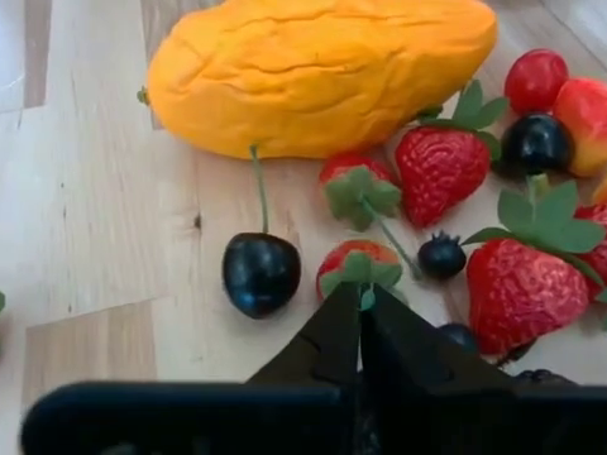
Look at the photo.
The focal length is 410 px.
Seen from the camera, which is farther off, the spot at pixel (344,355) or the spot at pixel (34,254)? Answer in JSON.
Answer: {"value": "spot at pixel (34,254)"}
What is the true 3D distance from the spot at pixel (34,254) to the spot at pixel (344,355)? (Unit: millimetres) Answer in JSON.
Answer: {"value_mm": 125}
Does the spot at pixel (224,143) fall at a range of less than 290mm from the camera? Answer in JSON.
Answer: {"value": true}
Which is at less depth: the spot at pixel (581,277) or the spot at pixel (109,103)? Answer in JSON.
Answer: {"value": "spot at pixel (581,277)"}
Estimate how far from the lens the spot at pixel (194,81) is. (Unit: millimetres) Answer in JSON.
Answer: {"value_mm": 126}
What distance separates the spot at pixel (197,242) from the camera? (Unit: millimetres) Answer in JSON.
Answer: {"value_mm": 145}
